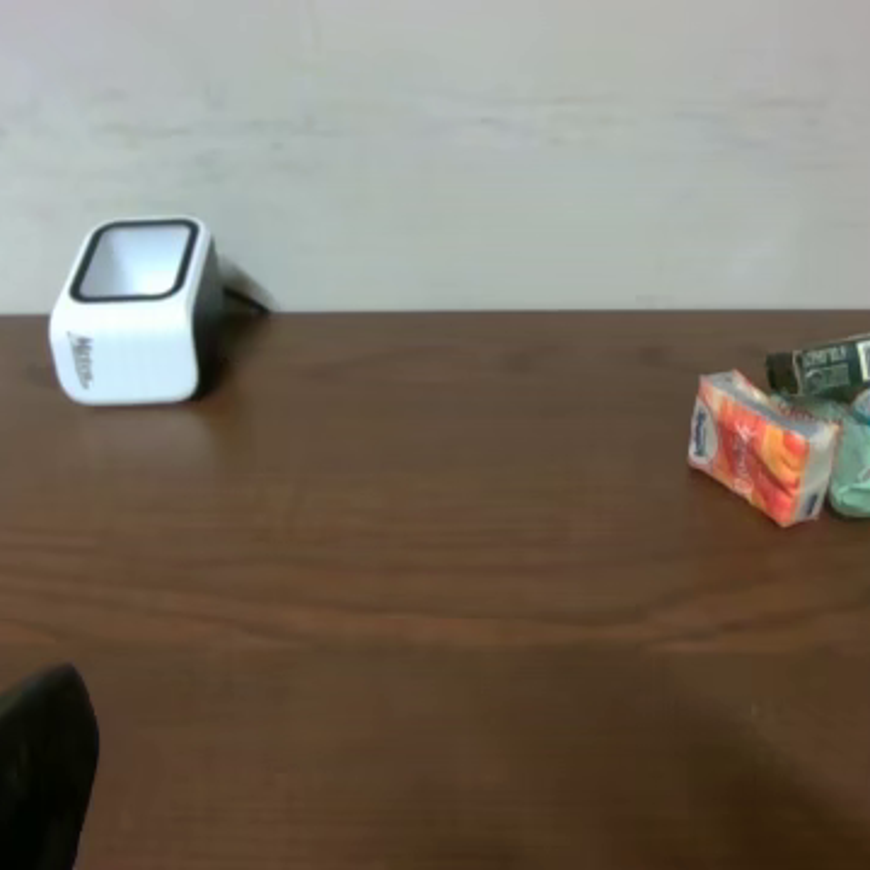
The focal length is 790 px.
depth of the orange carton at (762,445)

The depth is 36.6 cm.

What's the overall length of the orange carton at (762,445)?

I'd say 7.2 cm.

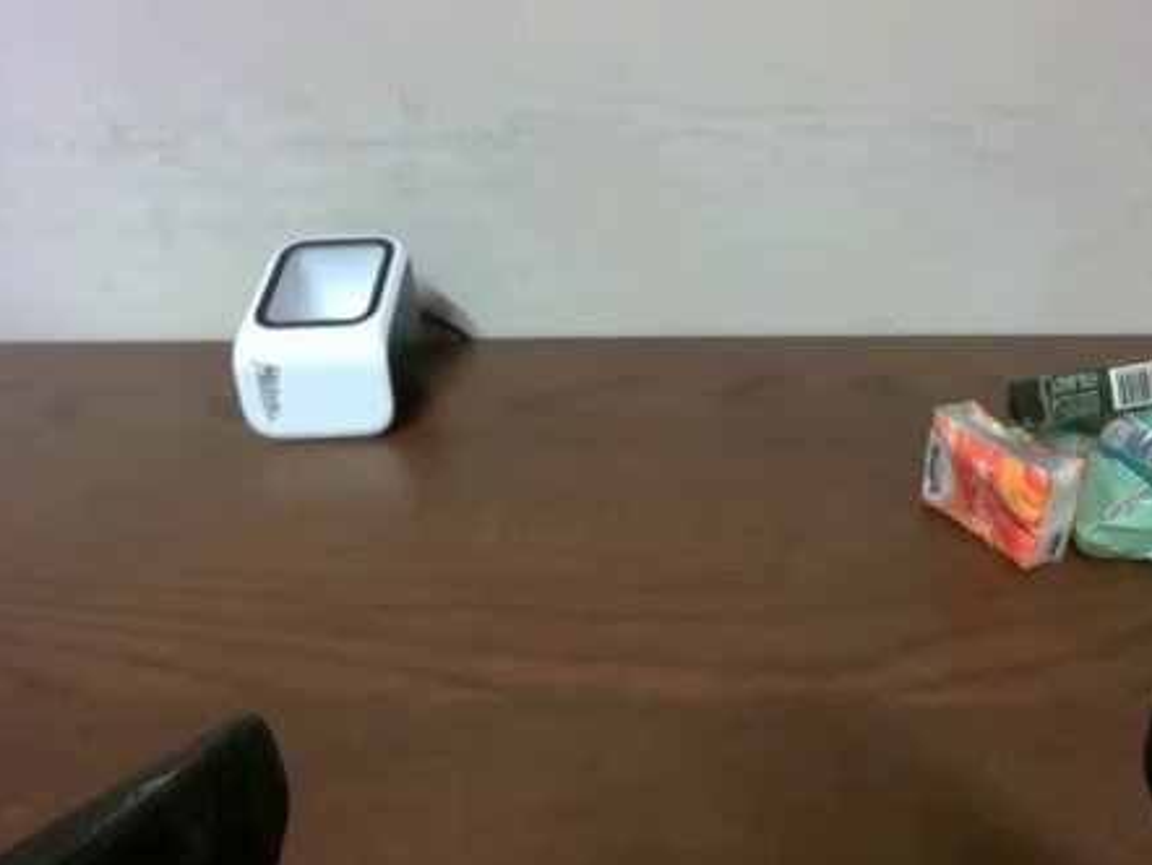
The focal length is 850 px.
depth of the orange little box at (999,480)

The depth is 36.8 cm.

